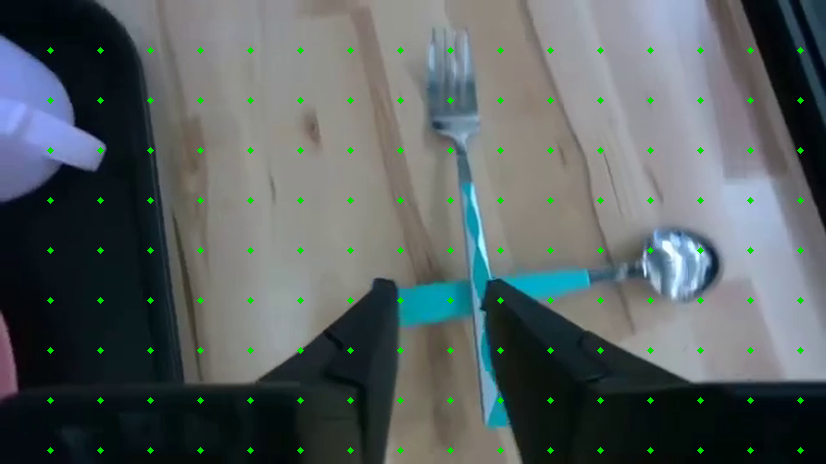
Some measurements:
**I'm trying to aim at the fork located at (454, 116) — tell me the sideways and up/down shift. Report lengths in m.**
0.014 m right, 0.033 m up.

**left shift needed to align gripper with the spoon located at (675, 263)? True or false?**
False.

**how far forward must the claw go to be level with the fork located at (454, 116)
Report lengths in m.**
0.150 m.

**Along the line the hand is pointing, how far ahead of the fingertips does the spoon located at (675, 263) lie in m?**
0.111 m.

